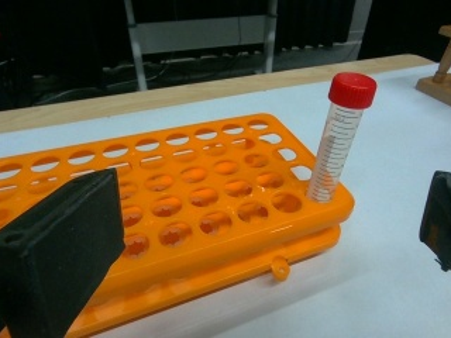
(1) Would you say the red cap at (353, 88) is wider than 0.03 m? Format: JSON
Solution: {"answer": false}
(2) Toward the orange plastic rack at (223, 220) in the image: is the red cap at (353, 88) moved up or down? Format: JSON
Solution: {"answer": "down"}
(3) I'm trying to figure out the layout here. Is the orange plastic rack at (223, 220) on the left or the right of the red cap at (353, 88) in the photo? Format: JSON
Solution: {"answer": "left"}
